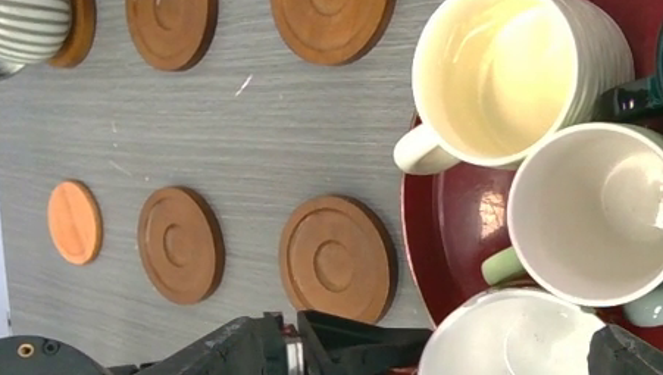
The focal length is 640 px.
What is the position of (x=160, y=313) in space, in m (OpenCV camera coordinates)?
(-0.166, 0.127, 0.656)

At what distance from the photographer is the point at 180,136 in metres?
0.61

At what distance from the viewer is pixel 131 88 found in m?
0.65

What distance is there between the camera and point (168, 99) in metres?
0.62

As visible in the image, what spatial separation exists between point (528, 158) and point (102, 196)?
0.53 metres

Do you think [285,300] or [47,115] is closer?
[285,300]

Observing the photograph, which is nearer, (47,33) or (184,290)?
(184,290)

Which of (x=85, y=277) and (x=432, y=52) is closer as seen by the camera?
(x=432, y=52)

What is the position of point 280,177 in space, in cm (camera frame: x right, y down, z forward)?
(-3.9, -0.7, 53.5)

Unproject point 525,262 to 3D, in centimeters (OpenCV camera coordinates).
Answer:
(9.0, 3.4, 28.5)

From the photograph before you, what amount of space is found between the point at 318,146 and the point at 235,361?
0.38 metres

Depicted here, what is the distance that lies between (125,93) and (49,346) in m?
0.47

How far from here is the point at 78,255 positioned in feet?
2.38

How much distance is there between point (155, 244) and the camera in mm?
635

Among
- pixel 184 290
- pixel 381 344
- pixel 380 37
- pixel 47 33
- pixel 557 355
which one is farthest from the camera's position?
pixel 47 33

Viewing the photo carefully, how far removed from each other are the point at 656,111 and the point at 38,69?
26.12 inches

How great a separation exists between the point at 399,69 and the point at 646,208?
0.20 m

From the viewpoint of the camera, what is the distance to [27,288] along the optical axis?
822mm

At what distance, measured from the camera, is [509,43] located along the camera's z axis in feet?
1.26

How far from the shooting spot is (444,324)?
12.31 inches

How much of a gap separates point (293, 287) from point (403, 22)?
222mm

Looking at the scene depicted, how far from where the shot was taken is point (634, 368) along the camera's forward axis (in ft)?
0.35

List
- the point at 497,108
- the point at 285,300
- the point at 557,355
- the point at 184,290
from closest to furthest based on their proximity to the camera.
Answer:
the point at 557,355 → the point at 497,108 → the point at 285,300 → the point at 184,290
